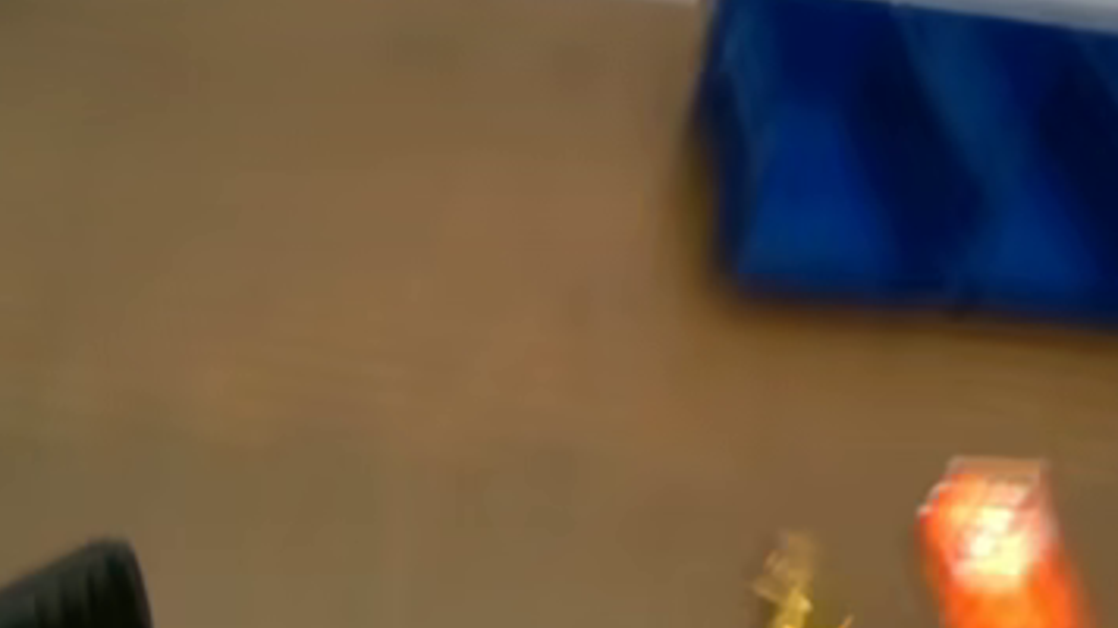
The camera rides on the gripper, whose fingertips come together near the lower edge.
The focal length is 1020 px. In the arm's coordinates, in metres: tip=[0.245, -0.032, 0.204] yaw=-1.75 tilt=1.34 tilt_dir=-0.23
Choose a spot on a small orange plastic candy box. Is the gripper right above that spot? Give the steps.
Small orange plastic candy box: pixel (997, 563)
Going straight down, the gripper lands: below the picture
Offset right in the picture ≈ 0.165 m
Offset up in the picture ≈ 0.154 m
Picture right, in the arm's axes = (cos(yaw), sin(yaw)) = (cos(-1.75), sin(-1.75)) = (-0.178, -0.984)
Picture up, in the arm's axes = (-sin(yaw), cos(yaw)) = (0.984, -0.178)
Move = offset right * picture right + offset up * picture up = 0.165 * (-0.178, -0.984) + 0.154 * (0.984, -0.178) = (0.122, -0.190) m
New position = tip + move = (0.245, -0.032) + (0.122, -0.190) = (0.367, -0.222) m
Distance to move = sqrt(0.122^2 + (-0.190)^2) = 0.226 m
Lined up (within 0.02 m)? 0.226 >= 0.02, so no
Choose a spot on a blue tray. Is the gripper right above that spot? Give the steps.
Blue tray: pixel (928, 171)
Going straight down, the gripper lands: below the picture
Offset right in the picture ≈ 0.145 m
Offset up in the picture ≈ 0.309 m
Picture right, in the arm's axes = (cos(yaw), sin(yaw)) = (cos(-1.75), sin(-1.75)) = (-0.178, -0.984)
Picture up, in the arm's axes = (-sin(yaw), cos(yaw)) = (0.984, -0.178)
Move = offset right * picture right + offset up * picture up = 0.145 * (-0.178, -0.984) + 0.309 * (0.984, -0.178) = (0.278, -0.198) m
New position = tip + move = (0.245, -0.032) + (0.278, -0.198) = (0.523, -0.230) m
Distance to move = sqrt(0.278^2 + (-0.198)^2) = 0.341 m
Lined up (within 0.02 m)? 0.341 >= 0.02, so no
